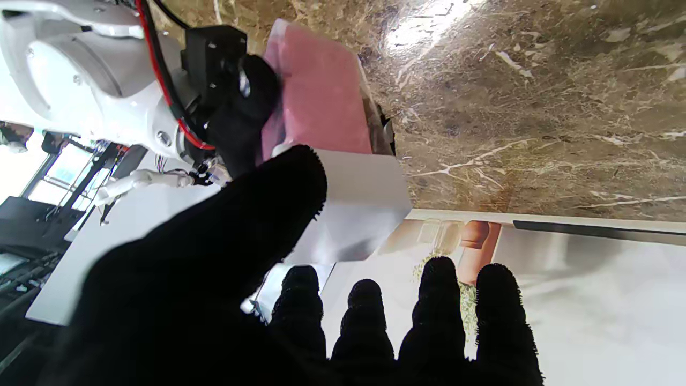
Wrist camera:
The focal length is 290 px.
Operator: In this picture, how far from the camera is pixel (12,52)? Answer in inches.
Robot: About 7.7 in
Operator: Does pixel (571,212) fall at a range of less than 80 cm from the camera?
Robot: Yes
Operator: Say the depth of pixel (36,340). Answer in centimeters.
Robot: About 306.7 cm
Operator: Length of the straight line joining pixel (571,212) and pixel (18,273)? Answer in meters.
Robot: About 4.732 m
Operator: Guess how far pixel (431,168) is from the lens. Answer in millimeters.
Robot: About 524 mm
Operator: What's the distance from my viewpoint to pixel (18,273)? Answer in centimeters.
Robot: About 306.4 cm
